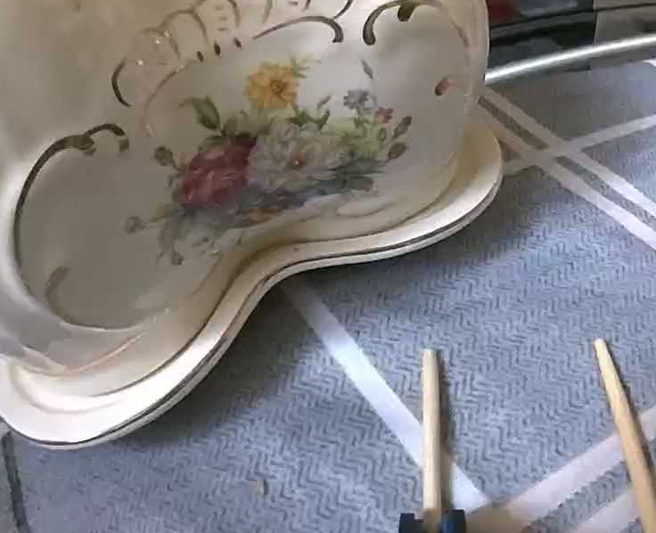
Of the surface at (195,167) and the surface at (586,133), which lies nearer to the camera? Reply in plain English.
That would be the surface at (195,167).
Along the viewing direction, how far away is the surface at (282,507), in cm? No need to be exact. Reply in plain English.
It's about 13cm away.
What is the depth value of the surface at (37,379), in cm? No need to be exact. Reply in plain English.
15cm or so.
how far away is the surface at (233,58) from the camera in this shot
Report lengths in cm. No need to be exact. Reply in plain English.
About 11cm.
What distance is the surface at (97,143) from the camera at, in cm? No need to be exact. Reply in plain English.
9cm.
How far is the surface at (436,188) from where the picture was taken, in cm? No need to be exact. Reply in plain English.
That's 16cm.
